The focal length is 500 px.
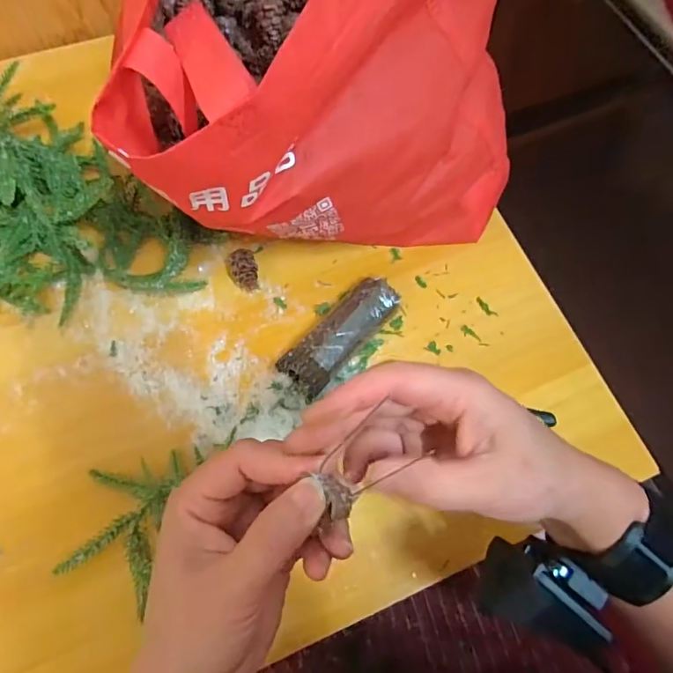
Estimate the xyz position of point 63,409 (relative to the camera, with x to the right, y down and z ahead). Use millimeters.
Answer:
(-207, 55, 382)

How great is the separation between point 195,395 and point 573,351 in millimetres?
311

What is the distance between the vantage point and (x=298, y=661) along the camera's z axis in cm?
37.6

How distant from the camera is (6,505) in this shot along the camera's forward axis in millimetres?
355

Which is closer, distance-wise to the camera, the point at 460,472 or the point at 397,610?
the point at 460,472

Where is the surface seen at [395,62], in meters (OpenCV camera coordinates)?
(0.038, -0.175, 0.322)

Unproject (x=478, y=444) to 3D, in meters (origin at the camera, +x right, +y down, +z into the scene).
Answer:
(0.062, 0.047, 0.219)

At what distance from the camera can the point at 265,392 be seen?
0.39 meters

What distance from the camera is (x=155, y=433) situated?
0.38 meters

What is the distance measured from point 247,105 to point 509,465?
19.8 cm

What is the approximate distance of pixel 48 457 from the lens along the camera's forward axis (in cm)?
36.9

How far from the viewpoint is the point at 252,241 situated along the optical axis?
446mm

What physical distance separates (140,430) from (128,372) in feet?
0.16

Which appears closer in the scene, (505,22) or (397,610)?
(397,610)

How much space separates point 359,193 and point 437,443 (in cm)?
19.4

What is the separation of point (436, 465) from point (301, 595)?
0.618ft

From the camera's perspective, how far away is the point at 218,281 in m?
0.43

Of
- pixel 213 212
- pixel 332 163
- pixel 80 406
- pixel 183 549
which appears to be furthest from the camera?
pixel 80 406

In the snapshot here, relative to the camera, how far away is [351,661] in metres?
0.39

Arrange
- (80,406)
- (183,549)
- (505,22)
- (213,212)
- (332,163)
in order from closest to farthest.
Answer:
(183,549) → (213,212) → (332,163) → (80,406) → (505,22)

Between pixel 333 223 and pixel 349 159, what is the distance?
5.6 cm

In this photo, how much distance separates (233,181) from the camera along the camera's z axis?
0.27 meters

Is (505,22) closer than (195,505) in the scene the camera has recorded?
No
